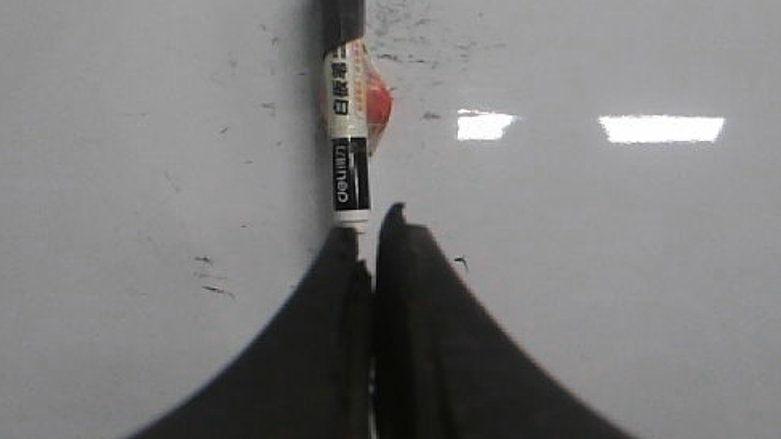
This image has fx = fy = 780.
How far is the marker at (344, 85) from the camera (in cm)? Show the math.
True span ≈ 1.6 cm
Endpoints: (325, 86), (367, 84)
Span in pixels = √((367 - 325)² + (86 - 84)²) = 42 px
Distance = focal length · true span / span in pixels = 780 · 1.6 / 42 = 29.7 cm
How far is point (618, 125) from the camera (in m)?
0.329
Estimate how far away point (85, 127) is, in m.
0.331
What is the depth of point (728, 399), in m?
0.318
